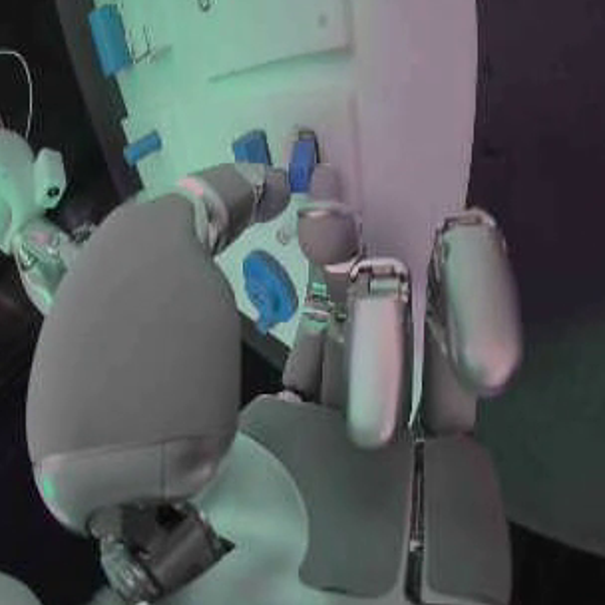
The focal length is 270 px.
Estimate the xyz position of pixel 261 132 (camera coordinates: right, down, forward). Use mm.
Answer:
(-22, -77, 137)

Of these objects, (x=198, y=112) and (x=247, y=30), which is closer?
(x=247, y=30)

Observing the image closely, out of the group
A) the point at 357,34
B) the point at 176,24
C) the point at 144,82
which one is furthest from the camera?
the point at 144,82

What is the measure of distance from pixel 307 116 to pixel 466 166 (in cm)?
7.7

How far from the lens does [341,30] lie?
8.5cm

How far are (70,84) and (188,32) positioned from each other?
52.5 cm

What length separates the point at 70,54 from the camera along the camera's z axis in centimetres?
31.9

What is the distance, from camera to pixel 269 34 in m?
0.100

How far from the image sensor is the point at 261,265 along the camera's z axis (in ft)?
0.707

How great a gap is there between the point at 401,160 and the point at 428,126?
19mm

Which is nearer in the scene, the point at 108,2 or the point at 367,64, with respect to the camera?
the point at 367,64

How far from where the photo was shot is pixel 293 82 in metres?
0.116

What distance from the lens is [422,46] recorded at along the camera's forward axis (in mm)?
78

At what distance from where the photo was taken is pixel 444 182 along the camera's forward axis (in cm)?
10.4

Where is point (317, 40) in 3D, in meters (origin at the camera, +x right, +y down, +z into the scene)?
(0.009, -0.089, 0.092)

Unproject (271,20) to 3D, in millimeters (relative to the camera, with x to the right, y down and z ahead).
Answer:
(-12, -105, 95)

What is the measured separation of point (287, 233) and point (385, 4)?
118mm

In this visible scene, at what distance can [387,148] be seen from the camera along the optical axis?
0.364 ft

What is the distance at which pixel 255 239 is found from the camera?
22.1 cm

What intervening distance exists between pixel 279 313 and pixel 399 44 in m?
0.182

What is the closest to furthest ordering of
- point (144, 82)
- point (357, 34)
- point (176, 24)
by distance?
point (357, 34) → point (176, 24) → point (144, 82)

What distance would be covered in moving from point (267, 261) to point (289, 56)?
132 millimetres

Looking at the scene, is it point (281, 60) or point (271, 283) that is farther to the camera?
point (271, 283)
